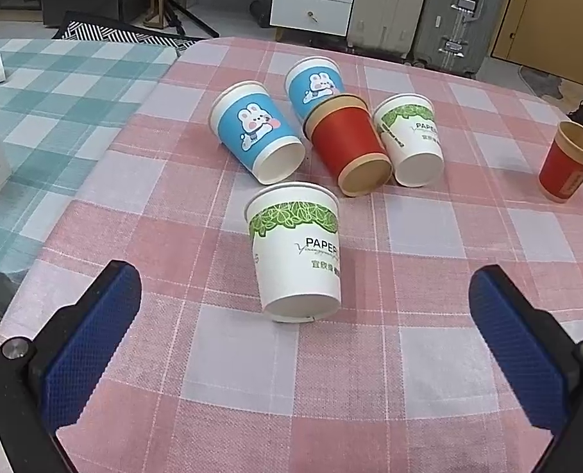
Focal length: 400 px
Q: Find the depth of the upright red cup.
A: 14.8 inches
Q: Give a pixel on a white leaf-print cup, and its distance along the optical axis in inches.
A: (297, 256), 10.3 inches
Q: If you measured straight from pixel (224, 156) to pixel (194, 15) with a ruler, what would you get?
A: 70.2 inches
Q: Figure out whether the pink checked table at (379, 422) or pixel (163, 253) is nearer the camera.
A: the pink checked table at (379, 422)
